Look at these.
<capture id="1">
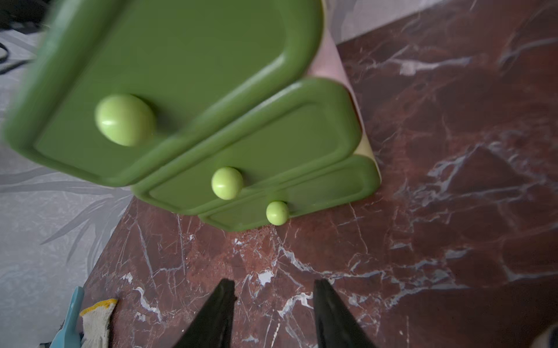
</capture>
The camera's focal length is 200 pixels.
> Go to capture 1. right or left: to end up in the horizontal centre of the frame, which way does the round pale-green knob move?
right
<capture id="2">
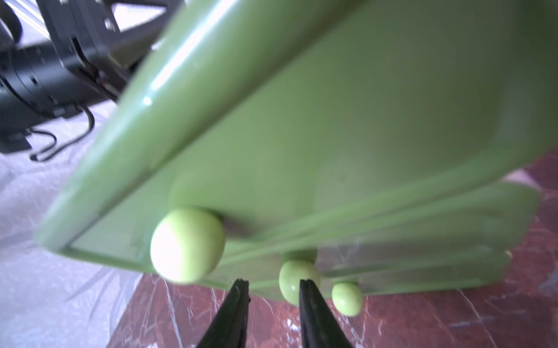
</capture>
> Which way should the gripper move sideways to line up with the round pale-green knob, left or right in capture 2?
left
